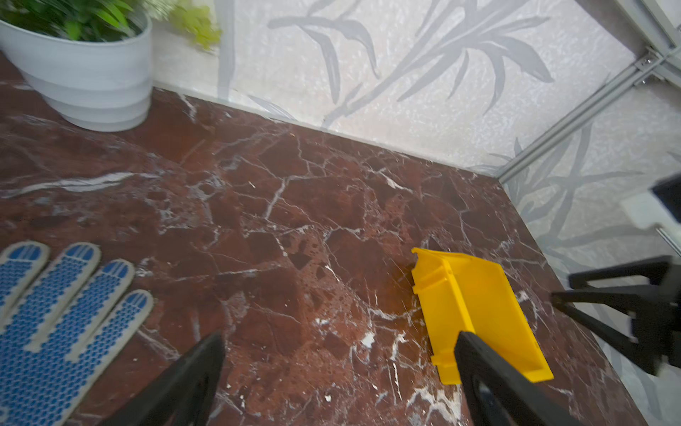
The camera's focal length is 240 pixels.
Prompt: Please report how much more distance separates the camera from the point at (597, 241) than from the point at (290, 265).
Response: 259 millimetres

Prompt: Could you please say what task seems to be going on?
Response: Possibly handling or sorting items on a table

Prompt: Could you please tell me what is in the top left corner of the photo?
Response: A potted plant

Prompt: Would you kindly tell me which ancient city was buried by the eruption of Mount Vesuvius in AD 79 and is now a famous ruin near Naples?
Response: Pompeii

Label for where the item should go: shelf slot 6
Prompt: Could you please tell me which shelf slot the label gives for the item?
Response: The label gives shelf slot 6.

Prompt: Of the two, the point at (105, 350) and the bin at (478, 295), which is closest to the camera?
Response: The point at (105, 350)

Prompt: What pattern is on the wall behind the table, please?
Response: Grey bamboo-like leaves

